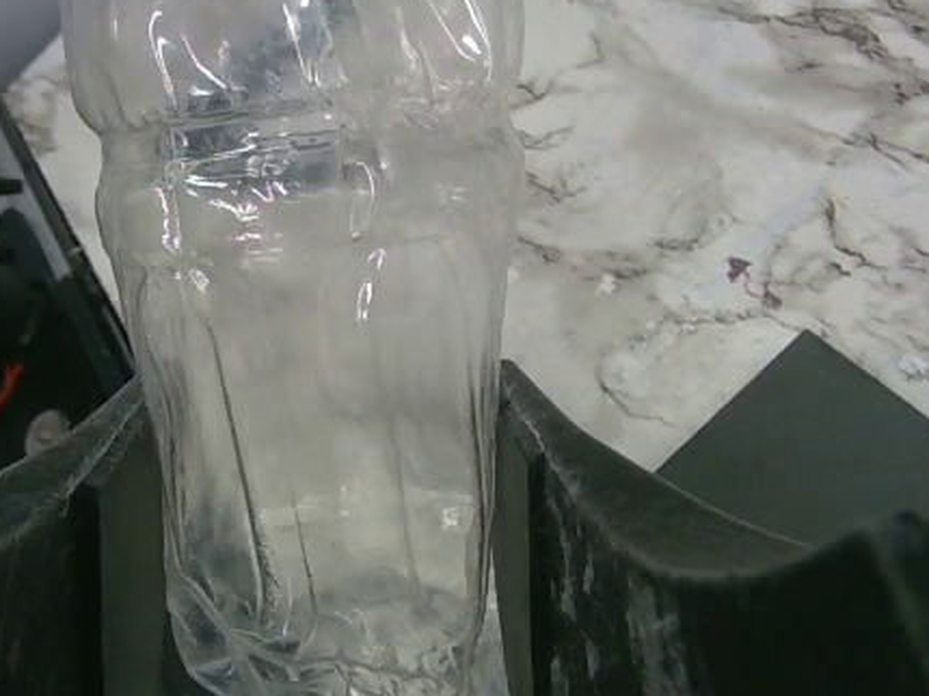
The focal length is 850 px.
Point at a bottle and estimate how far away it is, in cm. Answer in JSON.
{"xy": [294, 29], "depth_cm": 12.1}
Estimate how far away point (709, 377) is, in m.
0.281
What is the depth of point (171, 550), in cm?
13.1
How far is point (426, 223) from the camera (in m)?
0.127
